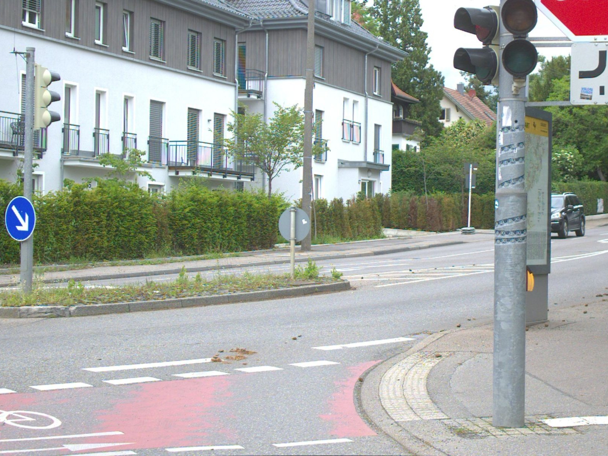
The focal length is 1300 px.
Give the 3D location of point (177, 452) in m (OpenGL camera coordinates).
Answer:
(-0.79, -1.39, -8.14)

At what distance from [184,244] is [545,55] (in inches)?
1098

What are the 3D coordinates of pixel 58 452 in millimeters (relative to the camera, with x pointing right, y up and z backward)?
(-1513, -1371, -8046)

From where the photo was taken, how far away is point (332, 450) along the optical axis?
8320 mm

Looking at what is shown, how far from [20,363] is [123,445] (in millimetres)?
4155

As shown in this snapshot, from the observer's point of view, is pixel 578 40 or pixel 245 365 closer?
pixel 578 40

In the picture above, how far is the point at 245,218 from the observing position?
126 ft

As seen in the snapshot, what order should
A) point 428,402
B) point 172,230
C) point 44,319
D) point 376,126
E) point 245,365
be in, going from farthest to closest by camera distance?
point 376,126, point 172,230, point 44,319, point 245,365, point 428,402

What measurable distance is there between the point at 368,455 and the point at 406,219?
49208mm

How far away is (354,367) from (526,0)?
4850 millimetres

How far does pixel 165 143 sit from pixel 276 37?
13.2 m

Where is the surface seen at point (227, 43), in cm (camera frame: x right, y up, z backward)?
(-312, 743, -5284)

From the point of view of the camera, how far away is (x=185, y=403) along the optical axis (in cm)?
1011

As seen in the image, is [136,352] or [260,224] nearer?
[136,352]

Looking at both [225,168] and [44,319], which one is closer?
[44,319]

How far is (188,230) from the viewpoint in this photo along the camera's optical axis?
36.1m

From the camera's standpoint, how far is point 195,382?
37.2ft

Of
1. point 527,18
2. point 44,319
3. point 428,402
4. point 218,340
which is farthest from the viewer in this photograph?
point 44,319

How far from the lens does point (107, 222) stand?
33281mm

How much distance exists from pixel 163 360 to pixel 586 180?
2744 inches

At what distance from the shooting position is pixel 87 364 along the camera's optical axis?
483 inches

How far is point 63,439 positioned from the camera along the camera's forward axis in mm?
8584

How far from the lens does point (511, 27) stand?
8.88 m
